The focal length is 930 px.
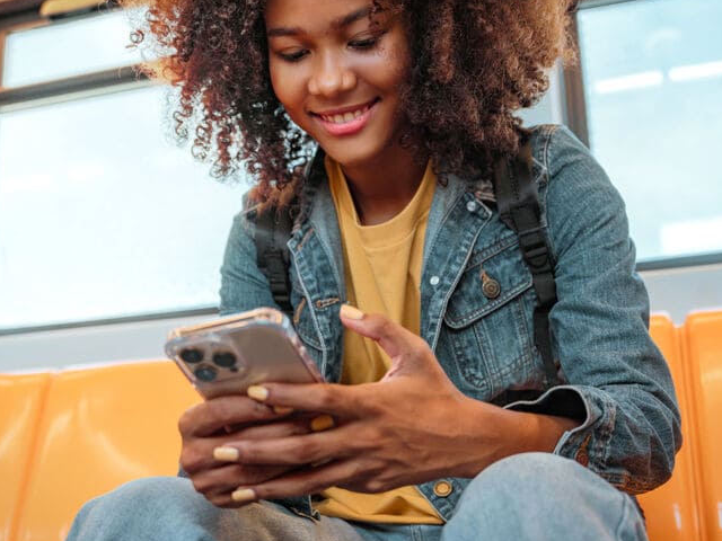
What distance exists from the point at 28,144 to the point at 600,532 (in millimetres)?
3059

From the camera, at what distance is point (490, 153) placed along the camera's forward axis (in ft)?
4.21

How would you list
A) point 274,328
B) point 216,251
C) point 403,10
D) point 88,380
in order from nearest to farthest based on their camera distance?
point 274,328 → point 403,10 → point 88,380 → point 216,251

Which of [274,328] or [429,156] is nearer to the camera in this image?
[274,328]

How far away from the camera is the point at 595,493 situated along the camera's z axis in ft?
2.54

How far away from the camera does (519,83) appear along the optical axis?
1.36 meters

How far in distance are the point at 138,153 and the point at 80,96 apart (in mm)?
331

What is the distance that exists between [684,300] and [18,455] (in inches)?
63.3

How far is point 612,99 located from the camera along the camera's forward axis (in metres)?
2.74

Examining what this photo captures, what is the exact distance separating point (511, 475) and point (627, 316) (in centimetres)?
36

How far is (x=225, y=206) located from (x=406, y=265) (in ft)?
6.33

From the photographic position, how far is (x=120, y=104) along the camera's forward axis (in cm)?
329

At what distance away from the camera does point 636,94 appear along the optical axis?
273 centimetres

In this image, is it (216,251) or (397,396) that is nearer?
(397,396)

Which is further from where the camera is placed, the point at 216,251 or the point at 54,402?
the point at 216,251

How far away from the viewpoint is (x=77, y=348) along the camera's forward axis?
9.23 feet

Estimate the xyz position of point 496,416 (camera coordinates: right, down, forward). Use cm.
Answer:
(13, 14, 92)

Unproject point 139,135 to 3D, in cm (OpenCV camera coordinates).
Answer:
(-78, -47, 323)

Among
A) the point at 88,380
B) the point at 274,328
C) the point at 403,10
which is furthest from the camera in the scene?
the point at 88,380

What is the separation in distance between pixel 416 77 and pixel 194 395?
0.96 m

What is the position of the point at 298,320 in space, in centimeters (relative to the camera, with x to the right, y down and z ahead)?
(-9, 7, 130)

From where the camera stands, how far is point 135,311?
3.07 m

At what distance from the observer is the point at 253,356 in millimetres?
800
